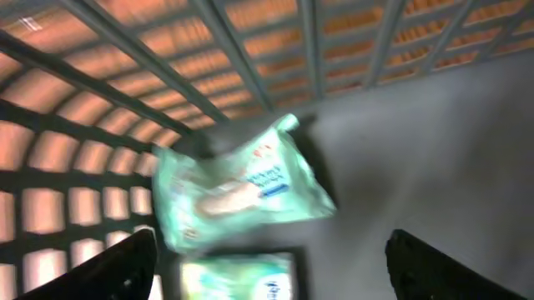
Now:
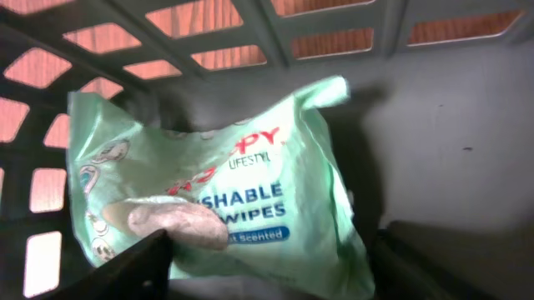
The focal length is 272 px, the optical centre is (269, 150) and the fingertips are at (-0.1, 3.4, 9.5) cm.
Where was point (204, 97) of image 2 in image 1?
[223, 135]
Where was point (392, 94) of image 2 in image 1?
[321, 118]
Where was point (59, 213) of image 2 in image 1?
[148, 216]
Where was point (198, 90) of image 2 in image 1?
[218, 131]
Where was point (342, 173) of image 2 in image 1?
[304, 157]
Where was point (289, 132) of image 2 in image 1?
[277, 143]
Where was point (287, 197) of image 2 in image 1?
[283, 170]
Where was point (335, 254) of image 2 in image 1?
[310, 193]
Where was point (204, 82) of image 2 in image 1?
[223, 126]
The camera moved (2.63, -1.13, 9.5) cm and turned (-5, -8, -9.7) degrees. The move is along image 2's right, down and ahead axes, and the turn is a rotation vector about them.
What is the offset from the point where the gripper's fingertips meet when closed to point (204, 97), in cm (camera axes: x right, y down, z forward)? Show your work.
In image 1: (223, 135)
Lens distortion: small
Without the rotation = (223, 135) rotated by (5, 8, 9.7) degrees = (266, 107)
Shift in x = 266 - 204 = 62 px
Pixels from centre = 266 - 269 = -3 px
Depth = (focal length * move right - pixels from centre * move ahead) / shift = (272 * 2.63 - (-3) * 9.5) / 62 = (715.36 - (-28.5)) / 62 = 743.86 / 62 = 12.0 cm
Right of the camera = (x - centre x) * depth / focal length = (204 - 269) * 12.0 / 272 = -2.9 cm
Down from the camera = (y - centre y) * depth / focal length = (97 - 150) * 12.0 / 272 = -2.3 cm
Offset = (right, down, depth) - fingertips = (-2.9, -2.3, 12.0) - (-0.1, 3.4, 9.5) = (-2.8, -5.7, 2.5) cm
Is that point where the fingertips would close? no
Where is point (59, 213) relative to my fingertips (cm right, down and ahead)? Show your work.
In image 1: (148, 216)
Lens distortion: small
Without the rotation = (148, 216) rotated by (5, 8, 9.7) degrees = (186, 172)
Shift in x = 186 - 59 = 127 px
Pixels from centre = 186 - 269 = -83 px
Depth = (focal length * move right - pixels from centre * move ahead) / shift = (272 * 2.63 - (-83) * 9.5) / 127 = (715.36 - (-788.5)) / 127 = 1503.86 / 127 = 11.8 cm
Right of the camera = (x - centre x) * depth / focal length = (59 - 269) * 11.8 / 272 = -9.1 cm
Down from the camera = (y - centre y) * depth / focal length = (213 - 150) * 11.8 / 272 = 2.7 cm
Offset = (right, down, depth) - fingertips = (-9.1, 2.7, 11.8) - (-0.1, 3.4, 9.5) = (-9.0, -0.7, 2.3) cm
Is that point where the fingertips would close? no
